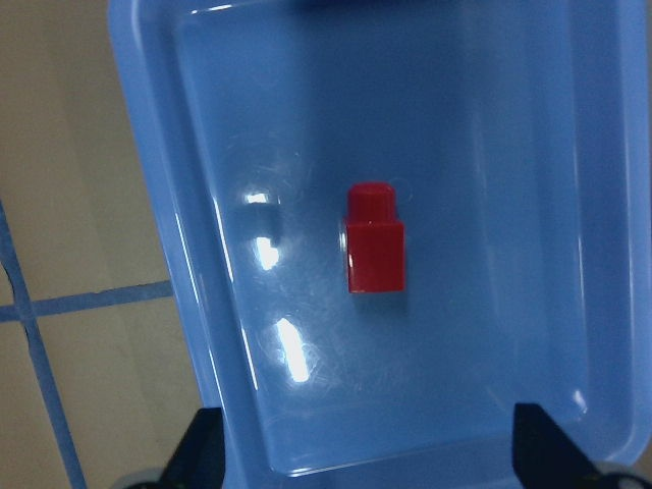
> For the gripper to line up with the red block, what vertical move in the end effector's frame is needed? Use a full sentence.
Relative to where the jaws point in the wrist view, the red block is 56 mm up.
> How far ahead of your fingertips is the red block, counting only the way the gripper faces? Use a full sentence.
Along the tool axis, the red block sits beyond the tool tip by 96 mm.
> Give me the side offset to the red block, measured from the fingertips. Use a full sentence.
Compared with the fingertips, the red block sits off to the side by 11 mm right.
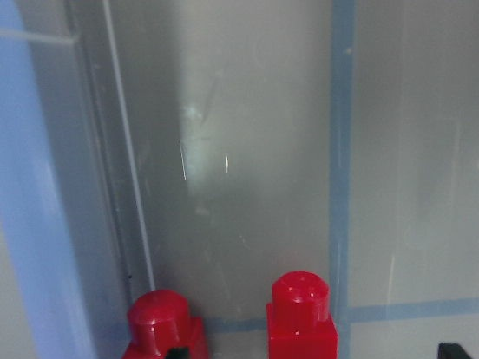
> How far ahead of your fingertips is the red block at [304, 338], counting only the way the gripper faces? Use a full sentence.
Along the tool axis, the red block at [304, 338] sits beyond the tool tip by 16 mm.
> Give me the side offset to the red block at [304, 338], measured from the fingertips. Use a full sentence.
Compared with the fingertips, the red block at [304, 338] sits off to the side by 2 mm left.
